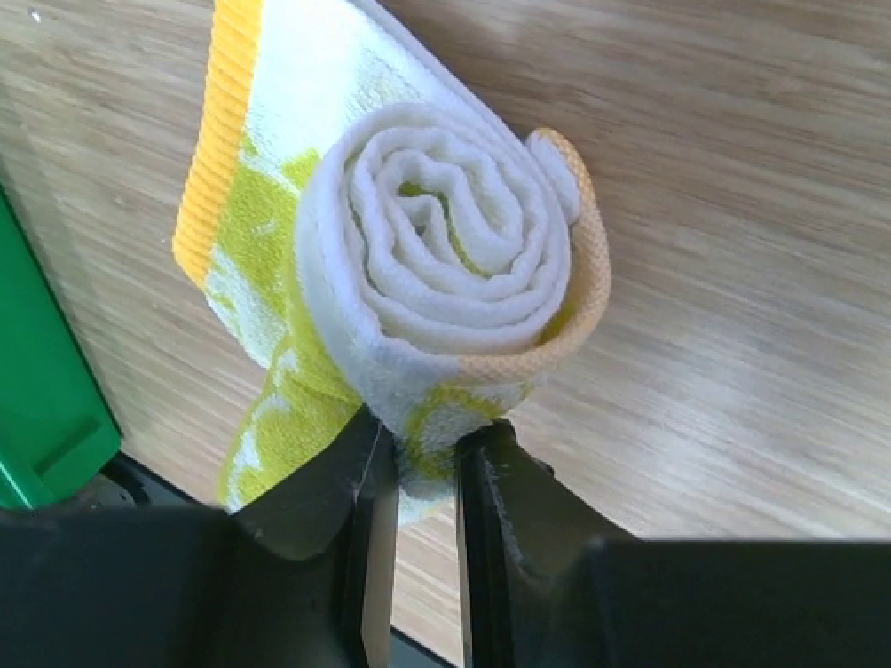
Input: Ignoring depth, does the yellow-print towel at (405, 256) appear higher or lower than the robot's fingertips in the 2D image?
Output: Higher.
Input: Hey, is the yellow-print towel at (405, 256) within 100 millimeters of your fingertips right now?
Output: Yes.
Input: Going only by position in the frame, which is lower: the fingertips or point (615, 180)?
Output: The fingertips.
